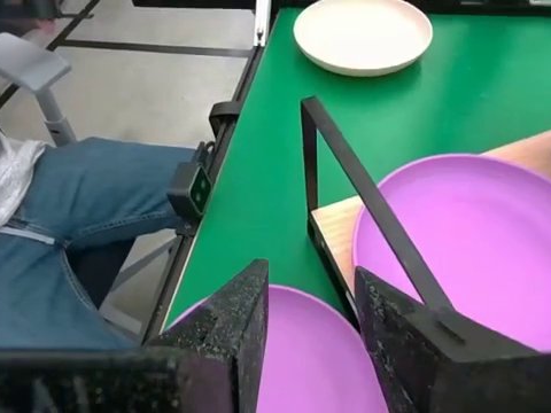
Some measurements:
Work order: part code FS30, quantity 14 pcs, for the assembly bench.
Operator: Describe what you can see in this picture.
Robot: A dark gripper reaches over a green tabletop holding purple plates, a pale round dish and a small rack with a black frame and wooden boards. On the left, someone in blue jeans sits beside the table, with a grey armrest and a pale floor behind them.
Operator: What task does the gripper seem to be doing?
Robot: Handling plates at a rack
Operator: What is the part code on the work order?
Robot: The part code is FS30.
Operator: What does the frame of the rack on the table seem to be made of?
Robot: Black-painted metal
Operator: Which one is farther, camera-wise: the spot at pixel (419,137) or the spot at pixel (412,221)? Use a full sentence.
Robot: From the camera's viewpoint, the farther of the spot at pixel (419,137) and the spot at pixel (412,221) is the spot at pixel (419,137).
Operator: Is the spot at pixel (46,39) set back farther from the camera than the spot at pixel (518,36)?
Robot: yes
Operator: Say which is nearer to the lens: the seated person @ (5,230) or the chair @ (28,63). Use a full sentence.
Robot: Comparing the seated person @ (5,230) with the chair @ (28,63), the nearer to the camera is the seated person.
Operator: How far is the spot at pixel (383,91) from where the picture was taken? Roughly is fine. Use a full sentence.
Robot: The spot at pixel (383,91) appears at a camera distance of 499mm.
